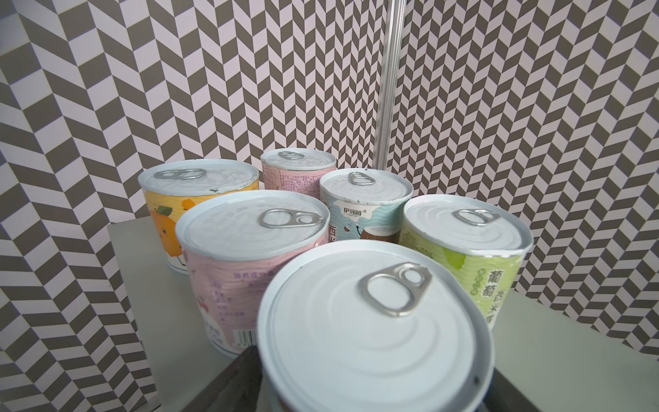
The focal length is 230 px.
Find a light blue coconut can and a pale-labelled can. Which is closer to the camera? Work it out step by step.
Light blue coconut can: pixel (365, 196), depth ≈ 17.0 cm
Pale-labelled can: pixel (374, 333), depth ≈ 7.4 cm
Compare the depths: 7.4 < 17.0
Closer to the camera: pale-labelled can
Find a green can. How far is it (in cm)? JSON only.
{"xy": [479, 241], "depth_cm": 12.9}
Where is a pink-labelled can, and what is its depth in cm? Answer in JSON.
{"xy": [241, 233], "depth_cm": 11.1}
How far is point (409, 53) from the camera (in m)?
0.57
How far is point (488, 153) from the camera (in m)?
0.54
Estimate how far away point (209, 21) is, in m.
0.31
